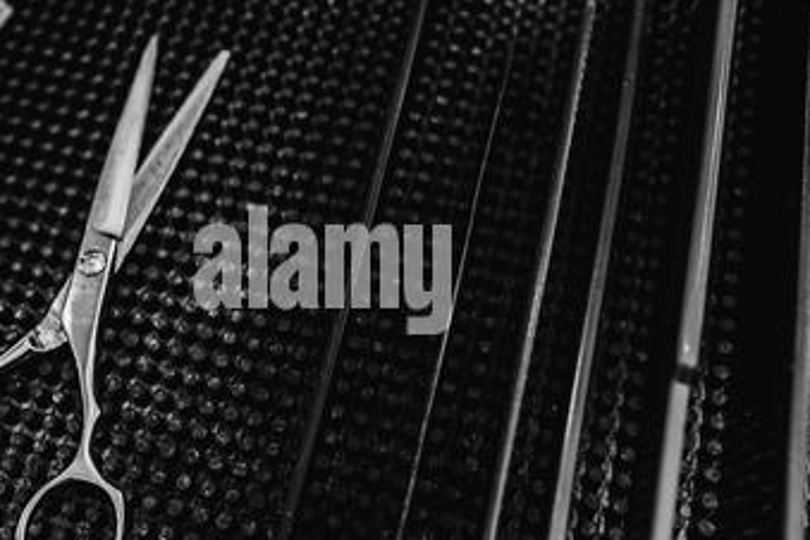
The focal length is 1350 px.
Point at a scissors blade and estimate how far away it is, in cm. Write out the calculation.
Position in the image: (168, 156)
Edges: (115, 268), (225, 51)
Apparent size = sqrt((225 - 115)^2 + (268 - 51)^2) = 243 px
Physical size: about 6.6 cm
Depth = focal length * physical size / apparent size = 1350 * 6.6 / 243 = 36.7 cm
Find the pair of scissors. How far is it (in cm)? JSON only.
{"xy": [58, 330], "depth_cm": 33.9}
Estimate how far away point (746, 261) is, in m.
0.345
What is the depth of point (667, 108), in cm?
37.1
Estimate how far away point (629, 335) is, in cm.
34.1
